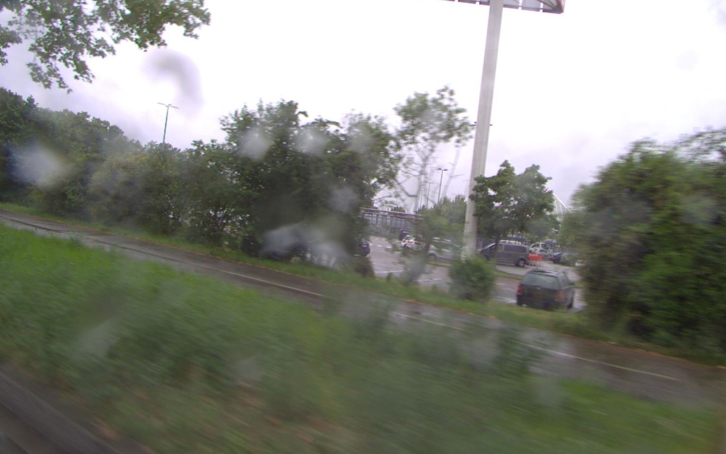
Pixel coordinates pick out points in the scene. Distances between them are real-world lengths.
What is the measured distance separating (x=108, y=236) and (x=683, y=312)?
677 inches

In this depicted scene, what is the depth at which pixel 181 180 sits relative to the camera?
17.8 meters

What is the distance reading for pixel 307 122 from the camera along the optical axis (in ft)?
48.6

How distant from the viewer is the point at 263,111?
1498 cm

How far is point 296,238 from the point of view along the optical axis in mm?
15978

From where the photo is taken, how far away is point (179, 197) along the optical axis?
1990 centimetres

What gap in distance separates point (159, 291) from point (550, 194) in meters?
29.0

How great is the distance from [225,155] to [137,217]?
23.5 ft

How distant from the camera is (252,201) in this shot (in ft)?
52.0

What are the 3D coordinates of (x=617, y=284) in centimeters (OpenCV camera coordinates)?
(493, 106, 883)

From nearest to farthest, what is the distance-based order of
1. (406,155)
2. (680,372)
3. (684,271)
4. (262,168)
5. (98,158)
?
(680,372), (684,271), (406,155), (262,168), (98,158)

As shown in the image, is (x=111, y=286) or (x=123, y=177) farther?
(x=123, y=177)

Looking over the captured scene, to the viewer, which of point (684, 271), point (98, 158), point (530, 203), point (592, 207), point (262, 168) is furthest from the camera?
point (530, 203)

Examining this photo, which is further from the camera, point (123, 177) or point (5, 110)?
point (5, 110)

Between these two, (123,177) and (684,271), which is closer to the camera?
(684,271)

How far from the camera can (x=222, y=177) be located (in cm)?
1537

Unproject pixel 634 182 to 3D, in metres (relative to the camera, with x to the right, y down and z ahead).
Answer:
(5.33, -0.84, 8.99)

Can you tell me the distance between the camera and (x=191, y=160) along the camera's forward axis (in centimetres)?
1727

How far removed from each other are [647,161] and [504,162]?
2274 centimetres

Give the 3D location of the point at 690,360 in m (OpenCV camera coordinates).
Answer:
(5.45, 2.15, 7.53)

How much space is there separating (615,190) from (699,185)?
1.41 metres

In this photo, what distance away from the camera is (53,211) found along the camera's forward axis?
76.8 ft

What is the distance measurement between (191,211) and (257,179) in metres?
4.05
